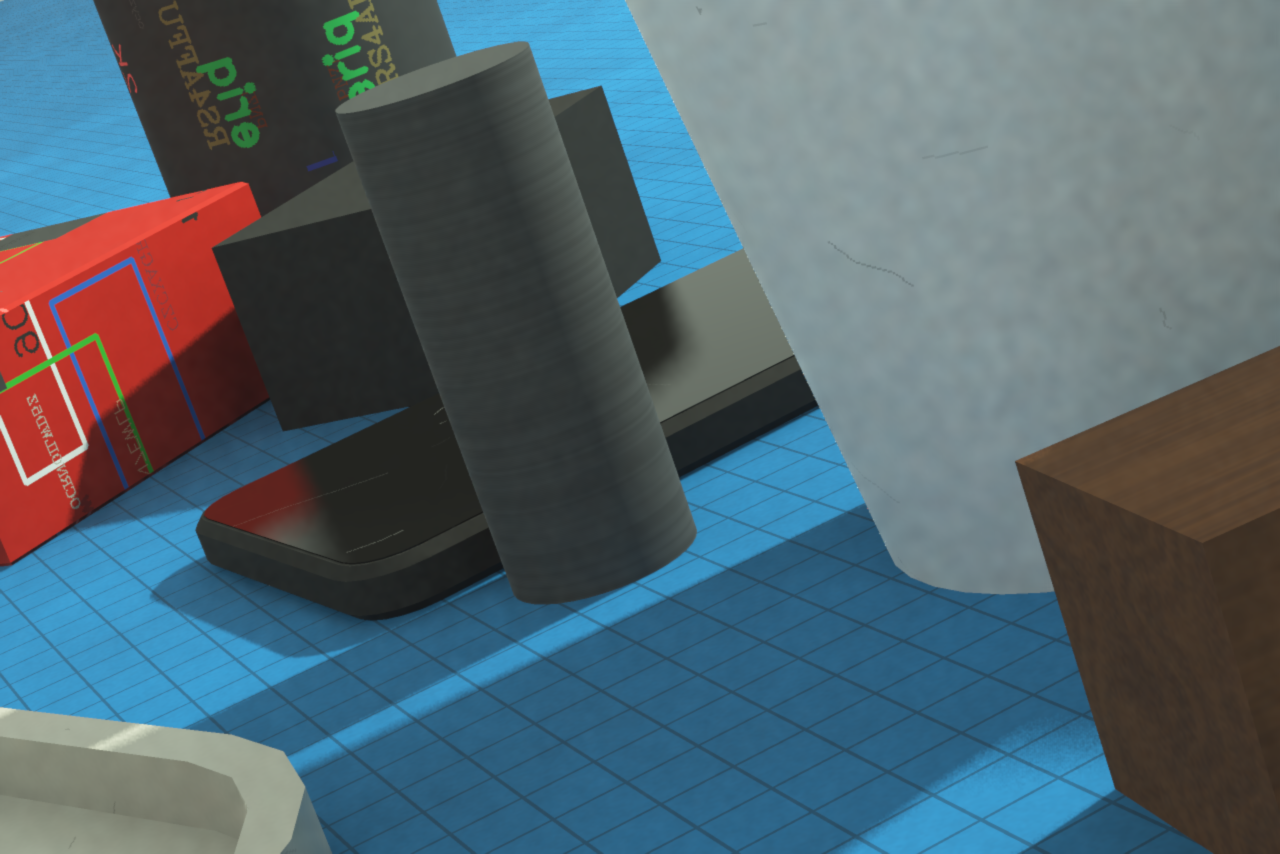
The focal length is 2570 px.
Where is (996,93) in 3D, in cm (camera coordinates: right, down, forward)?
(3.4, -3.2, 24.7)

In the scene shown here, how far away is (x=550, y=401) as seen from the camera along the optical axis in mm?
312

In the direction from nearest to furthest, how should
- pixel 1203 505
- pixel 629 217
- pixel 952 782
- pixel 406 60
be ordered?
pixel 1203 505, pixel 952 782, pixel 629 217, pixel 406 60

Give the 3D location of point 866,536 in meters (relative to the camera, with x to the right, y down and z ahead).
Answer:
(0.027, 0.013, 0.307)

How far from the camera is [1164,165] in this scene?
0.251 m

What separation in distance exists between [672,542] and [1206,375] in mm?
84

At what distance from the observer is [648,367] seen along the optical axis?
0.381 metres

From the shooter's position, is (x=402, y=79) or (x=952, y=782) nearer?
(x=952, y=782)

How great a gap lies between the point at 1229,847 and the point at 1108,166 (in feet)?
0.241

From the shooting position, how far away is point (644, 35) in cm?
27.5

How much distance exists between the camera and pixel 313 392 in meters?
0.449

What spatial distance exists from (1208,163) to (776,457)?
10.7 cm

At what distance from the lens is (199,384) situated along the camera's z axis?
1.530 feet

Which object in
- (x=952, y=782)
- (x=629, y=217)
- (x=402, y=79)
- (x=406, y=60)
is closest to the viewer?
(x=952, y=782)

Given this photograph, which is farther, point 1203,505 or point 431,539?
point 431,539

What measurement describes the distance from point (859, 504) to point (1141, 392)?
0.065 meters

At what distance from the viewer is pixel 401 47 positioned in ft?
1.773

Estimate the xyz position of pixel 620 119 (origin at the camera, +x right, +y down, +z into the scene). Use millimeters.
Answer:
(-5, -78, 653)

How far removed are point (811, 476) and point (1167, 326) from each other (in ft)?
0.280

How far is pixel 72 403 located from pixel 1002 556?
0.217 metres

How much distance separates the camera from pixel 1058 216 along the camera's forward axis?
0.828 feet

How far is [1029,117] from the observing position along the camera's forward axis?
248mm
